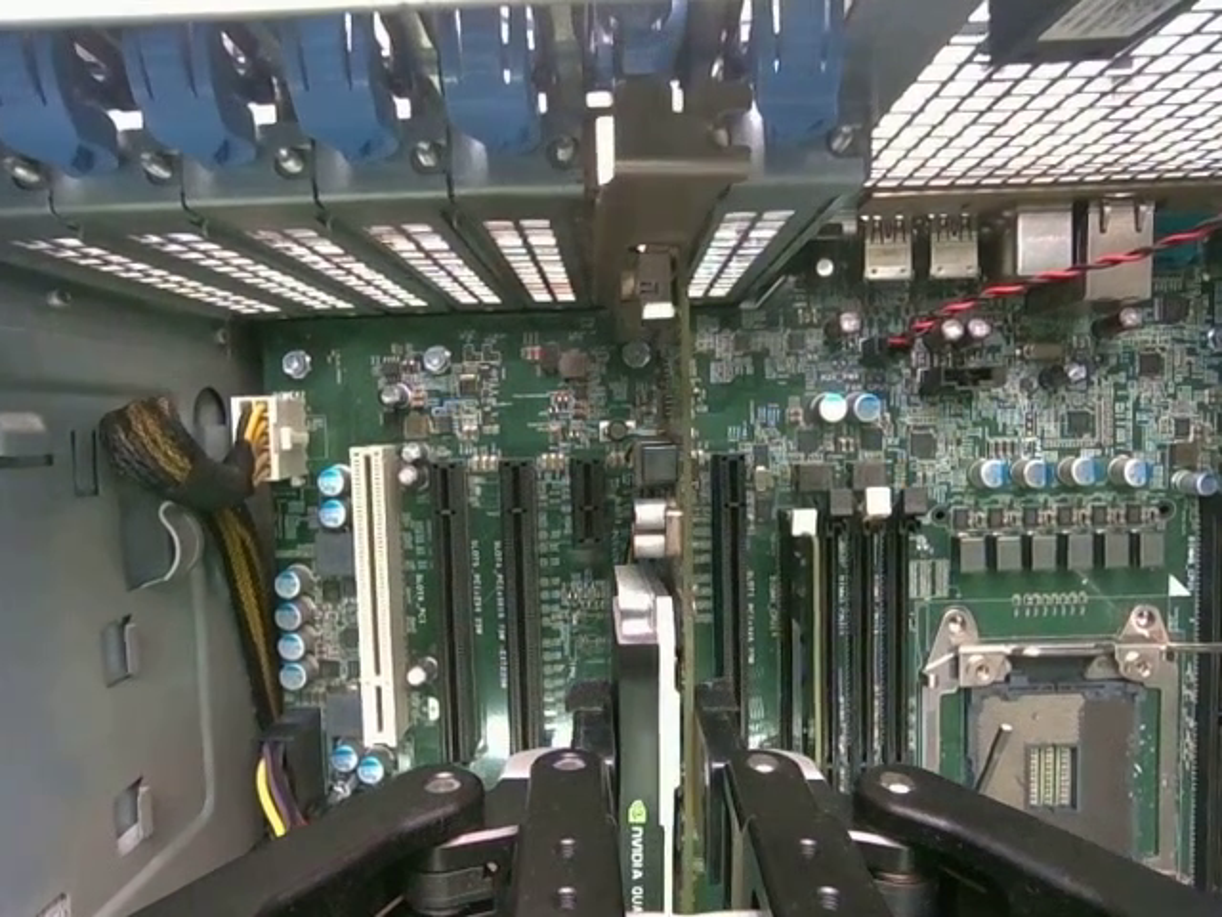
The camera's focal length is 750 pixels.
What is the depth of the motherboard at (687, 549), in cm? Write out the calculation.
True span ≈ 27.3 cm
Endpoints: (277, 536), (1200, 566)
Span in the image = √((1200 - 277)² + (566 - 536)²) = 923 px
Distance from the camera = focal length × true span / span in the image = 750 × 27.3 / 923 = 22.2 cm
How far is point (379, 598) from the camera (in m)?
0.21
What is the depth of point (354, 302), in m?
0.20
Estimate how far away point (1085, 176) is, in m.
0.17
